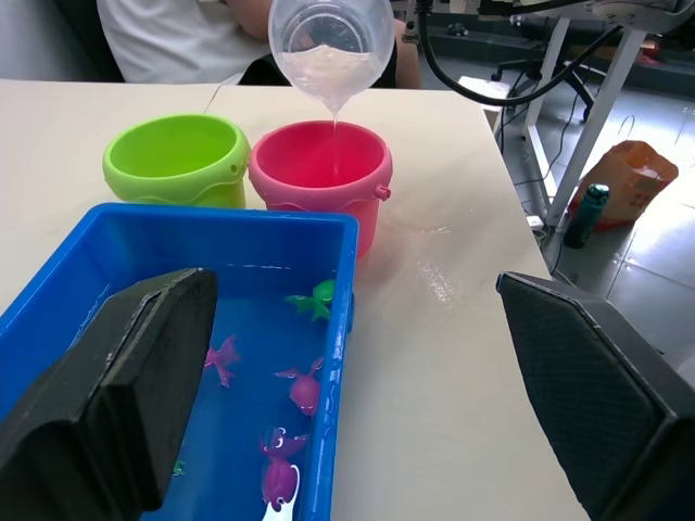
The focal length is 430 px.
Going by depth from the camera, is the pink round bucket near (320,174) the nearer one relative to the spot at pixel (227,497)?
Answer: No.
distance camera the spot at pixel (143,379)
Answer: ~2 inches.
Tell me if the spot at pixel (234,134) is beyond 40 inches from the camera.
Answer: No.
Which is closer to where the photo was taken from, the spot at pixel (34,287) or the spot at pixel (57,55)?
Answer: The spot at pixel (34,287).
How far back from the lens is the spot at pixel (437,445)?
Answer: ~11 inches.
Along the viewing direction, how far away is the spot at pixel (399,444)?
Answer: ~11 inches.
